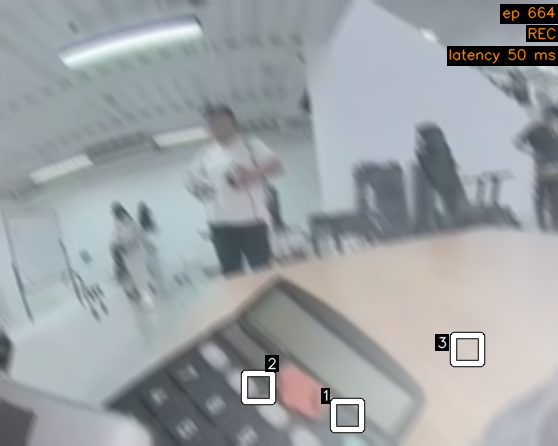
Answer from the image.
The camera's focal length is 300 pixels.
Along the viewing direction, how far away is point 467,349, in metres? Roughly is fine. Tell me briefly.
The depth is 0.2 m.
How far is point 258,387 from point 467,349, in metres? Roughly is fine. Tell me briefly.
My estimate is 0.2 m.
